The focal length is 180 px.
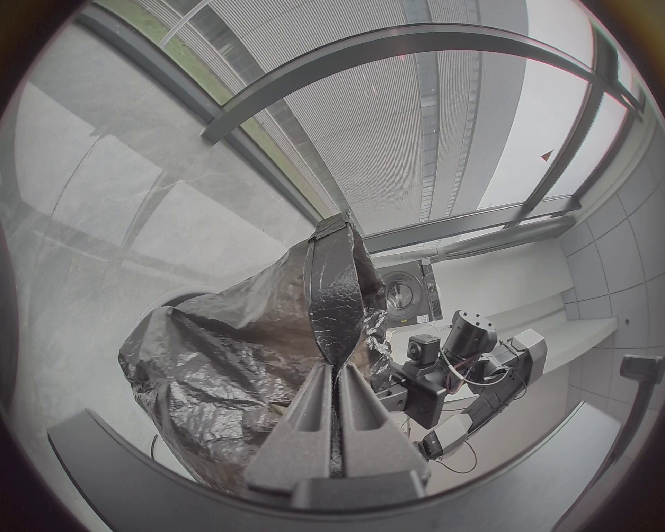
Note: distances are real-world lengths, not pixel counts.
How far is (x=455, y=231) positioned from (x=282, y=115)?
1.606m

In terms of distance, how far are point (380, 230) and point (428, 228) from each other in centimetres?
45.9

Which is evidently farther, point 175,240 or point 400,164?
point 400,164

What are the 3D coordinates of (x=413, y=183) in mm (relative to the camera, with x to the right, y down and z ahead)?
(509, -528, 1015)

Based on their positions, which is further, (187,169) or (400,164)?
(400,164)

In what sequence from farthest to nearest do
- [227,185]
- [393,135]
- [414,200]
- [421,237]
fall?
[421,237] → [414,200] → [393,135] → [227,185]

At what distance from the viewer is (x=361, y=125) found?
2.117 ft

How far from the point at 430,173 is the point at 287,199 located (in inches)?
34.45

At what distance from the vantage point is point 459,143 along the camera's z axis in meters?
0.707

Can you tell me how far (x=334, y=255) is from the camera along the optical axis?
100 millimetres

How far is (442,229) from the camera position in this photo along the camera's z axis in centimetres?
147.5

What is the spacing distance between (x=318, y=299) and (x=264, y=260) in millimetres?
702

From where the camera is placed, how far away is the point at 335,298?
0.274 feet

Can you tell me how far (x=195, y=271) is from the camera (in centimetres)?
43.1

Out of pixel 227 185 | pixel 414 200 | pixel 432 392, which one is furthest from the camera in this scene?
pixel 414 200

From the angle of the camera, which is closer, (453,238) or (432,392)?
(432,392)

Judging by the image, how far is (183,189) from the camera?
406 mm

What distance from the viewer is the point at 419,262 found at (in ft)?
5.264

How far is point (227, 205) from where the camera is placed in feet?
1.874

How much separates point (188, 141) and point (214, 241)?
35.7 centimetres

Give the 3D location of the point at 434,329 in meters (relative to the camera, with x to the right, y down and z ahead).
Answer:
(1.237, 0.763, 1.923)

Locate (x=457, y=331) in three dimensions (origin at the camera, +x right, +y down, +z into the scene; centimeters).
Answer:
(16.9, 8.8, 20.5)

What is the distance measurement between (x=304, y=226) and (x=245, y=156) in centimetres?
56.3
